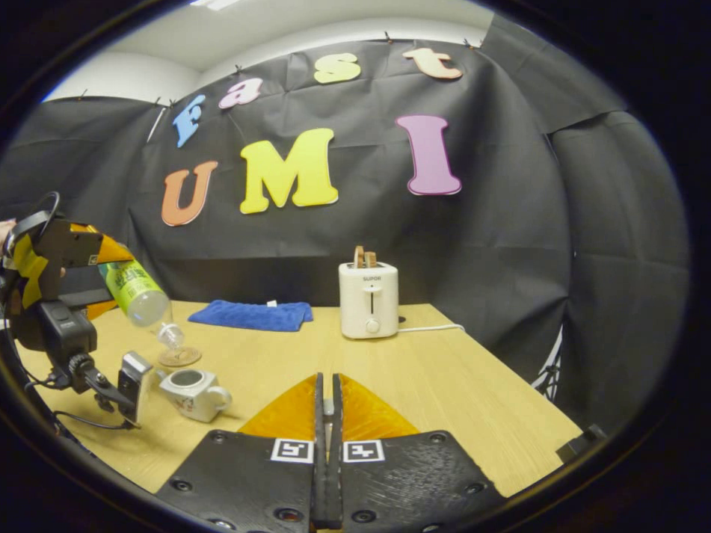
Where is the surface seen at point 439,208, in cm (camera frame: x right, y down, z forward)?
(24.4, -19.1, 66.8)

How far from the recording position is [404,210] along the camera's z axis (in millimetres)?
689

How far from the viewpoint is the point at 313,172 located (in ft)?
2.409

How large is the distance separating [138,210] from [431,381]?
148.0 centimetres

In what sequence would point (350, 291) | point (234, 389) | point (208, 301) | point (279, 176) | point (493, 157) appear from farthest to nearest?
point (208, 301) > point (279, 176) > point (493, 157) > point (350, 291) > point (234, 389)

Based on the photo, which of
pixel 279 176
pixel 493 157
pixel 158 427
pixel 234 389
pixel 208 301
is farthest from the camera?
pixel 208 301

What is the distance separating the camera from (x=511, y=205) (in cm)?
60.9

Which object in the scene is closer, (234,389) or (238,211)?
(234,389)

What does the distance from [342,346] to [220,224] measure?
694mm

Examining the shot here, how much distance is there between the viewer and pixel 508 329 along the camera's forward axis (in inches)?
25.18

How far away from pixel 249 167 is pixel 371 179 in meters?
0.458

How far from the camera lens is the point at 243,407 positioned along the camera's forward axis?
0.773 feet

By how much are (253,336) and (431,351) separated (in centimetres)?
38.9

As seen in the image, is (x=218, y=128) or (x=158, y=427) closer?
(x=158, y=427)

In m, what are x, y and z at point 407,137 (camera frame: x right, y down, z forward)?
(0.171, -0.449, 0.653)

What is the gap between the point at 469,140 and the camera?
0.611 metres

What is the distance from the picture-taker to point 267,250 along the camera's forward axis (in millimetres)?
782

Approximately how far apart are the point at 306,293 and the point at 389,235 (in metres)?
0.337

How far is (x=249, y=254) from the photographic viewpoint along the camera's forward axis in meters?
0.794

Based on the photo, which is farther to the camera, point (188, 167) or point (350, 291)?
point (188, 167)

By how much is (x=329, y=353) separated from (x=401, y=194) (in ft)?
1.716

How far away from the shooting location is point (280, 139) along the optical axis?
757 mm

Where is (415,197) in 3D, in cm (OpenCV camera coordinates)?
(17.6, -22.7, 67.5)
